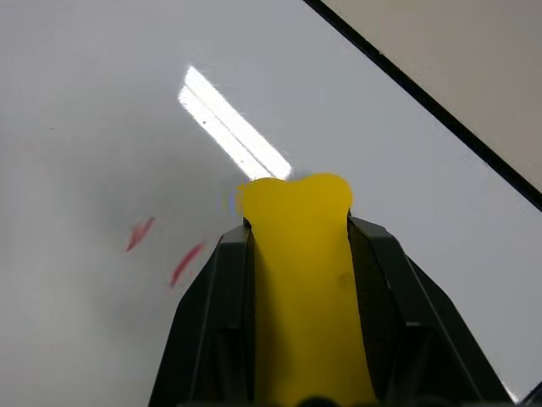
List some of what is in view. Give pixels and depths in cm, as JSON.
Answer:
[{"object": "drawings", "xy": [186, 264], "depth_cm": 11.9}, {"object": "eraser", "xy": [298, 254], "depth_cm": 9.0}]

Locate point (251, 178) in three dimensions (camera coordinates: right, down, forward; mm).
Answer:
(-6, -9, 126)

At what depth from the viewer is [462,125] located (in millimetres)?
124

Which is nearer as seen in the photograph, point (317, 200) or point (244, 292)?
point (244, 292)

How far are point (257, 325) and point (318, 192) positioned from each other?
0.042m

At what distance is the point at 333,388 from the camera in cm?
7.8

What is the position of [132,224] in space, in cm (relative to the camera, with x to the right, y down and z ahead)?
(-4.9, 0.8, 12.3)

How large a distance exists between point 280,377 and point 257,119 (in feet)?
0.298

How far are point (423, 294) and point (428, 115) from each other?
85mm

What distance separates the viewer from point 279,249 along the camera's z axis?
0.091m

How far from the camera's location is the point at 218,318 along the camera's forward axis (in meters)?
0.063

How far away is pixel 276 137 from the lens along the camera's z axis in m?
0.129

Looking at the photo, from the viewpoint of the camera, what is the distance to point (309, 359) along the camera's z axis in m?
0.081

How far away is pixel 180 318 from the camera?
0.210 feet

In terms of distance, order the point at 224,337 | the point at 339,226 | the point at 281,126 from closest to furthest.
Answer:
the point at 224,337, the point at 339,226, the point at 281,126

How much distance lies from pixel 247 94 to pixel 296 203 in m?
0.058

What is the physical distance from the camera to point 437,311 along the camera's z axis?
6.3 cm

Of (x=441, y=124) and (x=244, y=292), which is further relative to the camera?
(x=441, y=124)
